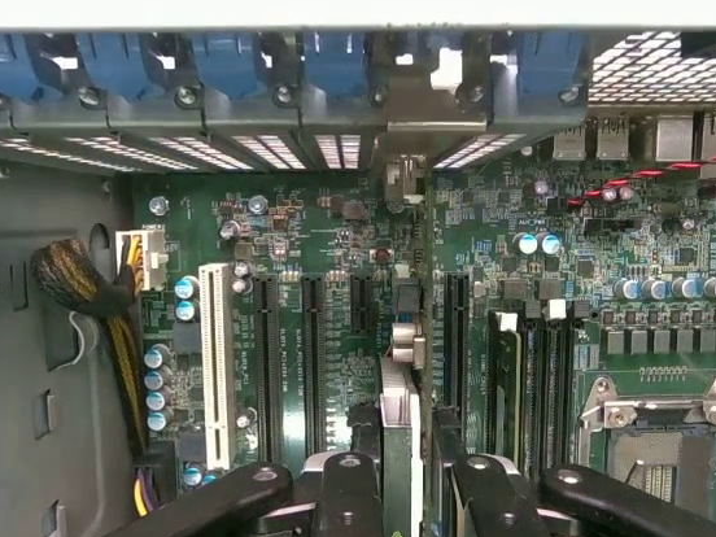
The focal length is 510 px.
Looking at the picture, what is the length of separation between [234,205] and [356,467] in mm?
143

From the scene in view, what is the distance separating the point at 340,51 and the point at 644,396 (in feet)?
0.696

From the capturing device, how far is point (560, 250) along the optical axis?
8.70 inches

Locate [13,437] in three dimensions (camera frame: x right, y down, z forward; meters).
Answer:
(-0.102, 0.050, 0.152)

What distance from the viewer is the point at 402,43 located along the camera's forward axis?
0.103 m

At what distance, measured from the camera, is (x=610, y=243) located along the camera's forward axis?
0.221m

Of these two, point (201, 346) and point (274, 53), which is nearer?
point (274, 53)

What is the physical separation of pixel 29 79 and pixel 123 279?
0.090 metres

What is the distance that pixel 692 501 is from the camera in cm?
23.0

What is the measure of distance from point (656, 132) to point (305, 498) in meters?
0.182

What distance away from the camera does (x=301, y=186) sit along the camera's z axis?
218mm

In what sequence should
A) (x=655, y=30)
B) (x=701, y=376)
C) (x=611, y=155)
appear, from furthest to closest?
(x=701, y=376), (x=611, y=155), (x=655, y=30)

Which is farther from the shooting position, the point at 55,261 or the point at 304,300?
the point at 304,300

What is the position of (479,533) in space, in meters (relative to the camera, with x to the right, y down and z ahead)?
(0.019, 0.041, 0.079)

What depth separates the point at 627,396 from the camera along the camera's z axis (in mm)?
227

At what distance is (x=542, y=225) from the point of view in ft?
0.722

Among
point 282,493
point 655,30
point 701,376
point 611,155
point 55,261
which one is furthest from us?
point 701,376

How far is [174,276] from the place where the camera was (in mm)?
221

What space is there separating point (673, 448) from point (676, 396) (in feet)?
0.078

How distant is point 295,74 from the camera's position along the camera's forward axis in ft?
0.347

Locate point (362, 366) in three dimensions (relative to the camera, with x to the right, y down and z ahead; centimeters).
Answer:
(0.2, 4.3, 22.4)

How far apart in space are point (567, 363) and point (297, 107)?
171 millimetres

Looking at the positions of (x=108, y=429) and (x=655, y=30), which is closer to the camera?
(x=655, y=30)
